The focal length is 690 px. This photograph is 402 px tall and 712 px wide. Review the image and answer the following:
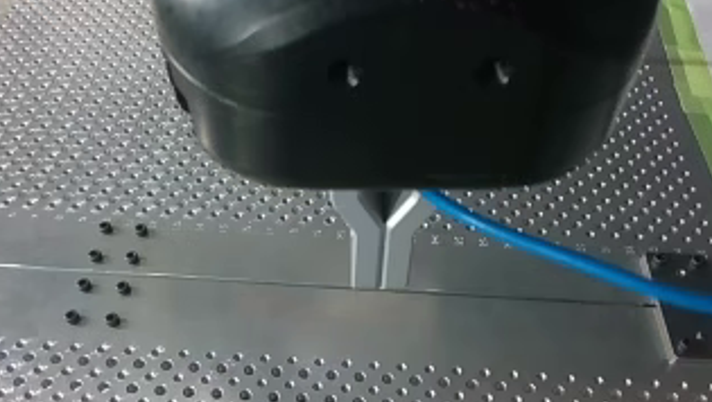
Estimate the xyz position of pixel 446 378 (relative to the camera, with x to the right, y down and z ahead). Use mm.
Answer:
(65, 127, 488)

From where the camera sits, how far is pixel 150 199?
1.951ft

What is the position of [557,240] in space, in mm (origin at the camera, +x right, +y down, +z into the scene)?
(169, 34, 584)

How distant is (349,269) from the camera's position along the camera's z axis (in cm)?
55.2

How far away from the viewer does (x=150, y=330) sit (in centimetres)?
50.4

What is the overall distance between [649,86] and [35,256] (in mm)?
614

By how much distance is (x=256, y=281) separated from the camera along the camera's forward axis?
540 mm

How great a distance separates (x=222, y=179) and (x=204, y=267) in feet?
0.333

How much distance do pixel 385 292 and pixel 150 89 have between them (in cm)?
33.8

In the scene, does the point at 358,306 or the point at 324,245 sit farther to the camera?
the point at 324,245

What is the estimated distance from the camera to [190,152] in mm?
640

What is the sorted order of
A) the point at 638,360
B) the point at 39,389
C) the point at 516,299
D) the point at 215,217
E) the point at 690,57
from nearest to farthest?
1. the point at 39,389
2. the point at 638,360
3. the point at 516,299
4. the point at 215,217
5. the point at 690,57

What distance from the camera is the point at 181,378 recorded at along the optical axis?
480 millimetres

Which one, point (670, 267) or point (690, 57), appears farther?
point (690, 57)

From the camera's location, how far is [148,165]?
62.4 centimetres

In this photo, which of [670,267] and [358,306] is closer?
[358,306]

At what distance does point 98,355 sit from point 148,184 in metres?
0.176

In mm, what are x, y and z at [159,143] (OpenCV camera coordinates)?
(-185, -54, 646)

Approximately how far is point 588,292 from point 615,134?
20.1 centimetres

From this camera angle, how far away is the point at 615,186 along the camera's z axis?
24.86 inches

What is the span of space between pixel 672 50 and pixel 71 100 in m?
0.638

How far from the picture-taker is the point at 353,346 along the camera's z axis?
50.2 cm

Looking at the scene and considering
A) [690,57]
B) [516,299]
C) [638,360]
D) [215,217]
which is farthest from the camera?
[690,57]
